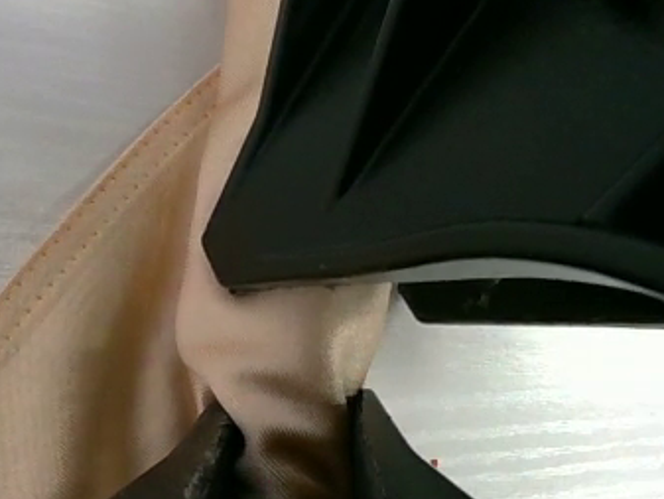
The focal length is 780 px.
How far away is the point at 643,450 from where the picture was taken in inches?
7.74

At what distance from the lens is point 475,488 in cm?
17.3

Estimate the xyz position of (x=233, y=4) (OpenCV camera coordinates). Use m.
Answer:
(-0.020, -0.050, 0.161)

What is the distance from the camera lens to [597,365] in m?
0.195

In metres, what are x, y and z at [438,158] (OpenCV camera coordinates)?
(0.012, -0.011, 0.093)

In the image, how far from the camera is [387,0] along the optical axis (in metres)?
0.107

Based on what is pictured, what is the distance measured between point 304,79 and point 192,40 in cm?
5.4

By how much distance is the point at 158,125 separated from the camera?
155 mm

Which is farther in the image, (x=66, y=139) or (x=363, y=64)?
(x=66, y=139)

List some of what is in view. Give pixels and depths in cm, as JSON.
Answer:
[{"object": "cloth", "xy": [54, 409], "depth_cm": 13.5}]

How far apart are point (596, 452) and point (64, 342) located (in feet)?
0.426

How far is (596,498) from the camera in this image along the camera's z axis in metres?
0.188

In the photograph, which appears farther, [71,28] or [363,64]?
[71,28]

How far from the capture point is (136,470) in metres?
0.139

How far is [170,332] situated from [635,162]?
0.324 feet

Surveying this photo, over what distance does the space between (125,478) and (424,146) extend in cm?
8.5

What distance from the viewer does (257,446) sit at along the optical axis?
0.410 feet

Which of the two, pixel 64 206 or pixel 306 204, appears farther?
pixel 64 206
